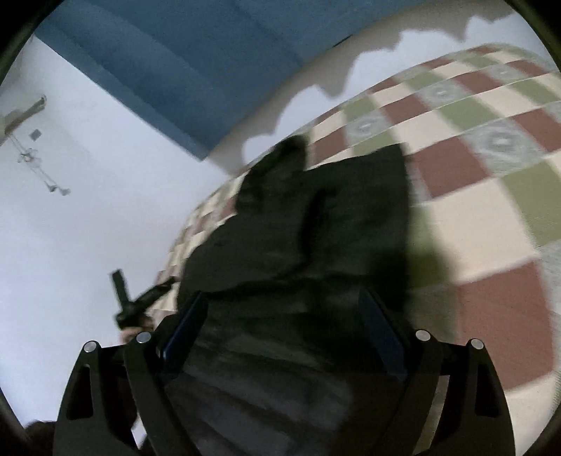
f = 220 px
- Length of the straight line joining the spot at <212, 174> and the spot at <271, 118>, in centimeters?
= 38.9
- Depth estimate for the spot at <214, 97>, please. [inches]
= 21.2
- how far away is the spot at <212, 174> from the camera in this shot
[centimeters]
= 91.9
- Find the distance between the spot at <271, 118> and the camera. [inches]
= 27.1
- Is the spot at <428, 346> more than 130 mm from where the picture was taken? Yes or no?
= no
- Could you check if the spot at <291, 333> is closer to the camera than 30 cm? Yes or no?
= yes
